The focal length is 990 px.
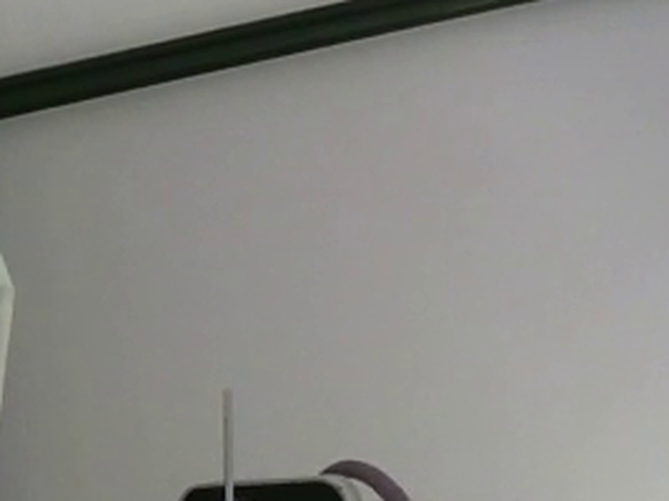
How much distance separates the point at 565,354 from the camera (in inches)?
33.62

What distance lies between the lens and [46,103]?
928 mm

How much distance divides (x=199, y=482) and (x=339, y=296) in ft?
0.66

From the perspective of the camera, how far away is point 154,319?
2.814 ft

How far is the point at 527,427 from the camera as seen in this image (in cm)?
82.9

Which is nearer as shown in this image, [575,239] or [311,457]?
[311,457]

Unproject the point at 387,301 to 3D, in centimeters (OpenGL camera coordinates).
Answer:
(4.4, -4.5, -87.0)

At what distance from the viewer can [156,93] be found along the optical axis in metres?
0.94

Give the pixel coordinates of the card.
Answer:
[226,459]

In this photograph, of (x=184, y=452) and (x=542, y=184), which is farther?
(x=542, y=184)

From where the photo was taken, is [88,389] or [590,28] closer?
[88,389]

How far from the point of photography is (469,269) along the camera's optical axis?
0.88 metres

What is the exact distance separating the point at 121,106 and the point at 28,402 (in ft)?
0.98

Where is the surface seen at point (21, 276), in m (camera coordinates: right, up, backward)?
(-0.285, -0.024, -0.869)

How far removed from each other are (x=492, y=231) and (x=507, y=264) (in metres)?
0.03

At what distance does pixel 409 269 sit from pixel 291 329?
0.12m

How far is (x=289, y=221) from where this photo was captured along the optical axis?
2.943 ft

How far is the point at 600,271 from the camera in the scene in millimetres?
883
